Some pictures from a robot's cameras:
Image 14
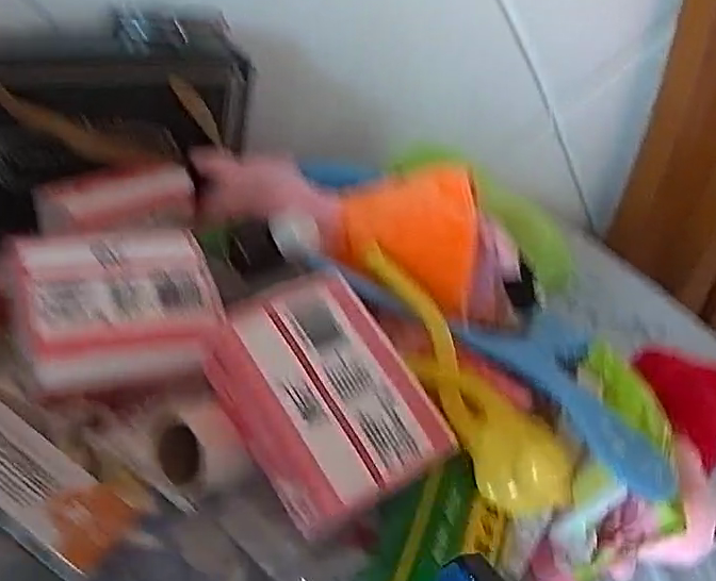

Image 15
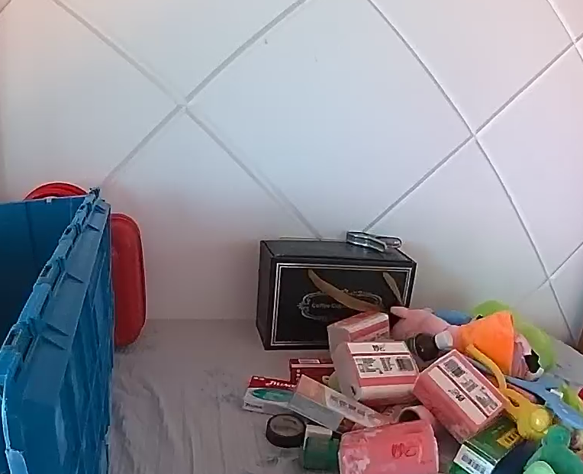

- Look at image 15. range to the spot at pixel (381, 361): 63.8 cm
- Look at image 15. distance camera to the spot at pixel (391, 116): 90.6 cm
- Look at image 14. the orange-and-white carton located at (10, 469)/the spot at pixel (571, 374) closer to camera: the orange-and-white carton located at (10, 469)
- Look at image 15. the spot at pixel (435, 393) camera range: 58.8 cm
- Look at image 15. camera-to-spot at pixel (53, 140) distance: 78.0 cm
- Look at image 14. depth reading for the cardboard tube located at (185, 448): 34.3 cm
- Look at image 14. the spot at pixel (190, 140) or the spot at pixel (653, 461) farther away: the spot at pixel (190, 140)
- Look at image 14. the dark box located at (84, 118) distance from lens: 47.6 cm
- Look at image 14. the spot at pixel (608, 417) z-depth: 33.3 cm
